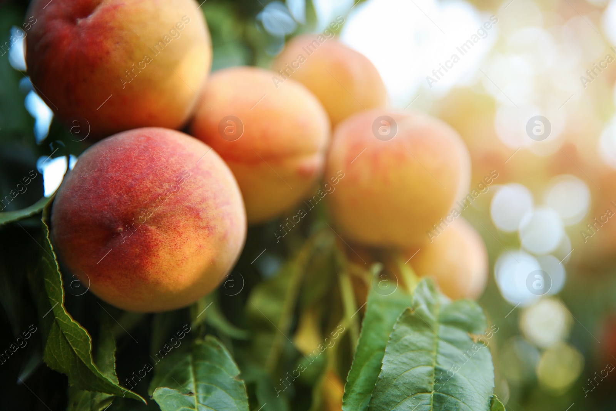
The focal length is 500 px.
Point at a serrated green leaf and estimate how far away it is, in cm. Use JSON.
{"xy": [66, 329], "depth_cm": 18.0}
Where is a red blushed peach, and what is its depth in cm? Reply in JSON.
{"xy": [149, 220], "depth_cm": 19.1}
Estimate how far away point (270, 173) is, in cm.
24.4
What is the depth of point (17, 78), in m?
0.267
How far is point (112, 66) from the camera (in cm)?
20.4
